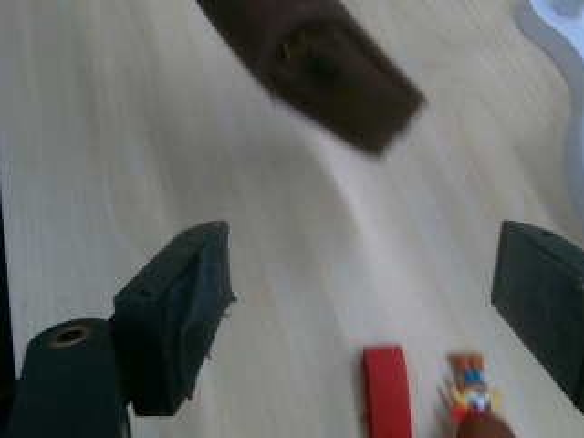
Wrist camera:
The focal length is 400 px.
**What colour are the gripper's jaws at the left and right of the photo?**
Very dark, nearly black

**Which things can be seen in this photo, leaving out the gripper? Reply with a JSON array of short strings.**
["wooden-looking tabletop", "dark brown object", "red block-like object", "small colourful figurine", "pale curved object"]

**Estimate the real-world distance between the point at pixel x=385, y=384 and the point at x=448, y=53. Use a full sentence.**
The direct distance between the point at pixel x=385, y=384 and the point at x=448, y=53 works out to 207 mm.

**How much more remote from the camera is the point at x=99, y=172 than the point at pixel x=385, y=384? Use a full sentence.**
The extra depth of the point at x=99, y=172 over the point at pixel x=385, y=384 is 46 mm.

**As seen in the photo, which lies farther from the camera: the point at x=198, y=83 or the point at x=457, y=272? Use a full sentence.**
Of the point at x=198, y=83 and the point at x=457, y=272, the camera is farther from the point at x=198, y=83.

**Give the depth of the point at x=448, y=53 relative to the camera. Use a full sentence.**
The depth of the point at x=448, y=53 is 250 mm.

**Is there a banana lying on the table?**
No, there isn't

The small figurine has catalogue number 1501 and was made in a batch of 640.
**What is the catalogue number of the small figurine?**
The small figurine's catalogue number is 1501.

